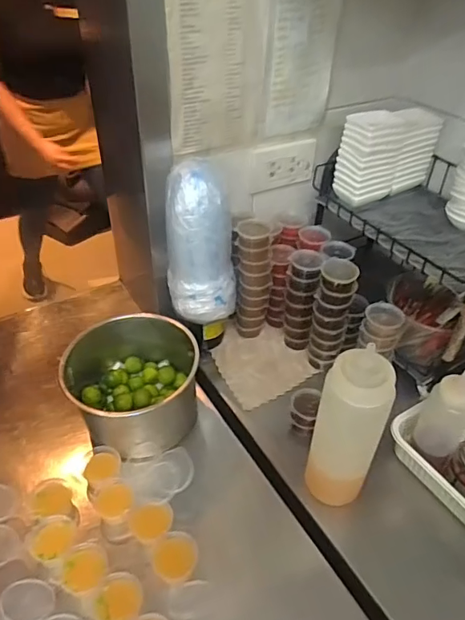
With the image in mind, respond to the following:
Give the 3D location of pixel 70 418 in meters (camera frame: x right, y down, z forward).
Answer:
(-0.235, 0.158, 0.691)

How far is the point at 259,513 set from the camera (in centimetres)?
57.3

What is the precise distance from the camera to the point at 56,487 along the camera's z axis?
595 millimetres

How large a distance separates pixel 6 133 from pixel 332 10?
1525mm

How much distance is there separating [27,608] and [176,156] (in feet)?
1.81

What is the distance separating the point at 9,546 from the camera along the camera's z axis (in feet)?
1.75

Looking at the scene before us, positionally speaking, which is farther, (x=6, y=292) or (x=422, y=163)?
(x=6, y=292)

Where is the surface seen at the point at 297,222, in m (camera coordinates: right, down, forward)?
(0.113, -0.154, 0.830)

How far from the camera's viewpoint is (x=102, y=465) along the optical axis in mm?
605

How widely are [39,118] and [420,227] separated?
1517mm

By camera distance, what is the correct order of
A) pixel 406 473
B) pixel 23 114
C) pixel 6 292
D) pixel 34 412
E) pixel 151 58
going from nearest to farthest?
pixel 151 58 → pixel 406 473 → pixel 34 412 → pixel 23 114 → pixel 6 292

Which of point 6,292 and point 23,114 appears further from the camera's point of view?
point 6,292

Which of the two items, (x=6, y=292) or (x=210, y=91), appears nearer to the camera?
(x=210, y=91)

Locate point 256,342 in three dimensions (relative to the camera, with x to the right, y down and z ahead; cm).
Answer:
(4.2, 5.6, 81.3)

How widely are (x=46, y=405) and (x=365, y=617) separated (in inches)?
19.79

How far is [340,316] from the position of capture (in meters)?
0.69

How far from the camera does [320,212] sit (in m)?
0.83

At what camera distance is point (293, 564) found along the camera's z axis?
1.754 ft

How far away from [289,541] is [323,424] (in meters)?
0.15

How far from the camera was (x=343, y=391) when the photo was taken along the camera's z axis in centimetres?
47.9

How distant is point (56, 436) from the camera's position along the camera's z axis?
0.67 metres

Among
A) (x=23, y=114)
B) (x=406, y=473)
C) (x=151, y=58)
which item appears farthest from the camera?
(x=23, y=114)

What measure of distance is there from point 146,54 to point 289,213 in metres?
0.36
